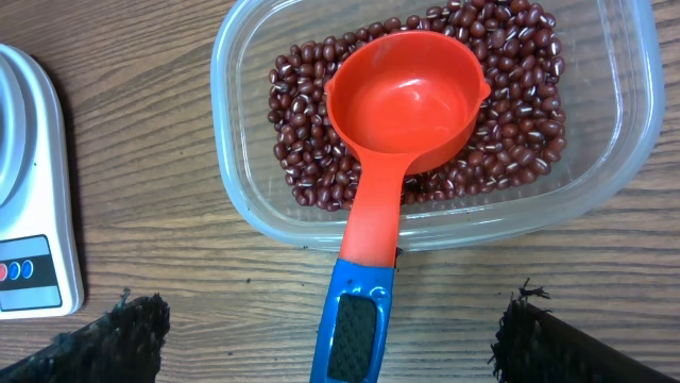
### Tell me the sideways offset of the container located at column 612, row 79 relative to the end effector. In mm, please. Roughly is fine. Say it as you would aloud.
Ninety-two millimetres right.

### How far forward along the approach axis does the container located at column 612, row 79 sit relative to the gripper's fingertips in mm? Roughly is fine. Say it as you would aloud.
Forty-nine millimetres.

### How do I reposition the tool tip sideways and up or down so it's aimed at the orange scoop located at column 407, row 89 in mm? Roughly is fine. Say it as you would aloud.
Thirty-four millimetres right; forty-five millimetres up.

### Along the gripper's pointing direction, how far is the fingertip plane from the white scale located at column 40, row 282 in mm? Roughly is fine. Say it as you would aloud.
One hundred thirty millimetres.

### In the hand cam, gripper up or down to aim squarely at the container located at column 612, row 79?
Up.

